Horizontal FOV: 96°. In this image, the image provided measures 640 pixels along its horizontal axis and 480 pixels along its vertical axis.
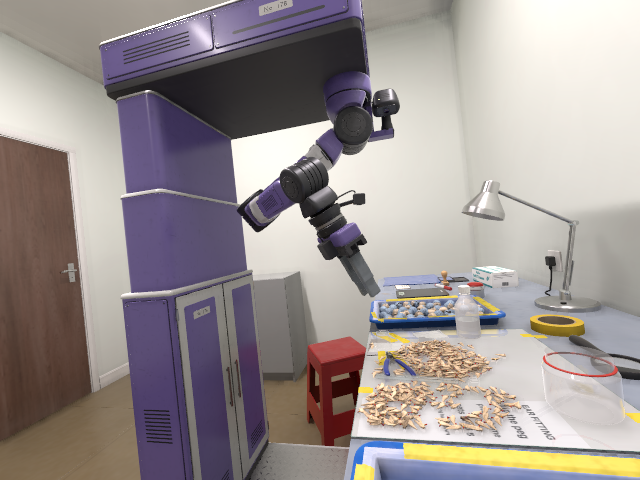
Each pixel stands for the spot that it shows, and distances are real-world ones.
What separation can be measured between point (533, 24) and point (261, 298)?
7.029 ft

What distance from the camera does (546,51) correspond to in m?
1.101

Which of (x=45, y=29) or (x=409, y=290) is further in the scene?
(x=45, y=29)

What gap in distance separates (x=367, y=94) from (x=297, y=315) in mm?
1878

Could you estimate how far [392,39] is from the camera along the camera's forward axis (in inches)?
92.87

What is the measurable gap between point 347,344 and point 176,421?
39.84 inches

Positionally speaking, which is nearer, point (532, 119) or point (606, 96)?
point (606, 96)

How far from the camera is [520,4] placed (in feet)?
4.093

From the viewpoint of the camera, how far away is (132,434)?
1.746 meters

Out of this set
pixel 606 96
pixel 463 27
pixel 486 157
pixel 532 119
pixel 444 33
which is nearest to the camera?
pixel 606 96

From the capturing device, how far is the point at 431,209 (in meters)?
2.319

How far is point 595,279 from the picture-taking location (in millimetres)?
967

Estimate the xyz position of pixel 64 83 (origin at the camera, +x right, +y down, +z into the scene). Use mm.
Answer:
(-2141, -1311, 2408)

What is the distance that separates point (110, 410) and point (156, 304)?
194.5 centimetres

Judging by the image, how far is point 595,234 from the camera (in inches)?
37.19

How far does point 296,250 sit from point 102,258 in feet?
5.699

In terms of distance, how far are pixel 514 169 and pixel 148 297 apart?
1693 millimetres

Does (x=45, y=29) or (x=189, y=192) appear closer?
(x=189, y=192)

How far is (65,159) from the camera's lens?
2.356m

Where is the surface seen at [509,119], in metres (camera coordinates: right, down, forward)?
(0.963, -0.613, 1.461)

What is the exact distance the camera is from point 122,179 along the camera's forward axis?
285.4 centimetres

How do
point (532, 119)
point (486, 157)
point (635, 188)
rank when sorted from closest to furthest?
point (635, 188) → point (532, 119) → point (486, 157)

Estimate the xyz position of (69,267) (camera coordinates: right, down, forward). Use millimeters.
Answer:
(-2002, 220, 2297)
